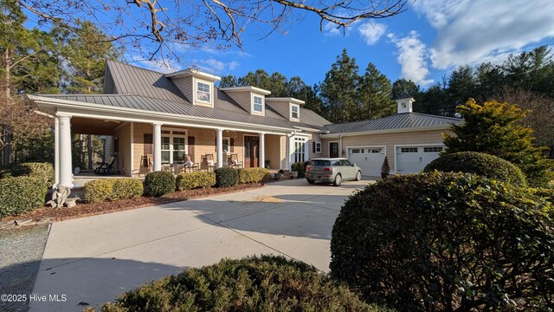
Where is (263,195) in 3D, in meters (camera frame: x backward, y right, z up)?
(-9.64, -0.55, -1.62)

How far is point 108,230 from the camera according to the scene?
17.7ft

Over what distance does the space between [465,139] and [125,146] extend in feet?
51.3

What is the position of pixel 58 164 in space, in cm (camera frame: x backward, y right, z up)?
(-859, -803, -30)

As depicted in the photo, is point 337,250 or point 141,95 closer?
point 337,250

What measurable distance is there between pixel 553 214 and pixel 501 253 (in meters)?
0.45

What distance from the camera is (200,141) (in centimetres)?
1429

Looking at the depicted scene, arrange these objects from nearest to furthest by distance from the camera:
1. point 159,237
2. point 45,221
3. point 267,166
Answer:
point 159,237 → point 45,221 → point 267,166

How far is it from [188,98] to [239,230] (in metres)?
11.5

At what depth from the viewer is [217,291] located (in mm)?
1648

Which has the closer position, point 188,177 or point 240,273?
point 240,273

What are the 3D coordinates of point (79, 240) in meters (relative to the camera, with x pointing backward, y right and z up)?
(-4.77, -4.04, -1.72)

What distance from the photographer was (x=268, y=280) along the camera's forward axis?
1856 mm

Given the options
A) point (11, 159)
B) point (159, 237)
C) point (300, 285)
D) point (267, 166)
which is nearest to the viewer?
point (300, 285)

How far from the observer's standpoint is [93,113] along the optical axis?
8.40 m

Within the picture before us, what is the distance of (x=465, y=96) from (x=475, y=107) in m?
31.4

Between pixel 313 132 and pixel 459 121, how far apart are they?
9.59m

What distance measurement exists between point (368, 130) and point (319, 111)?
19.0 meters

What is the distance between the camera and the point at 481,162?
18.7ft

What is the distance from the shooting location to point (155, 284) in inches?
67.9

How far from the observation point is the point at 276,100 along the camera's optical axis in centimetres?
2142

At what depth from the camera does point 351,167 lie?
13938mm

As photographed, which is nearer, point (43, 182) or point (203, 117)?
point (43, 182)
